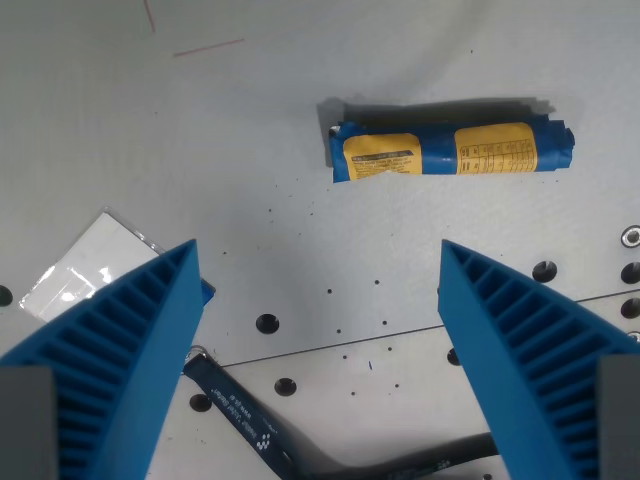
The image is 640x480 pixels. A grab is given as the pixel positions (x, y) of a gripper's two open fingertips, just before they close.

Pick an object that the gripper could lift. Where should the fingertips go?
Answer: [[443, 180], [444, 105]]

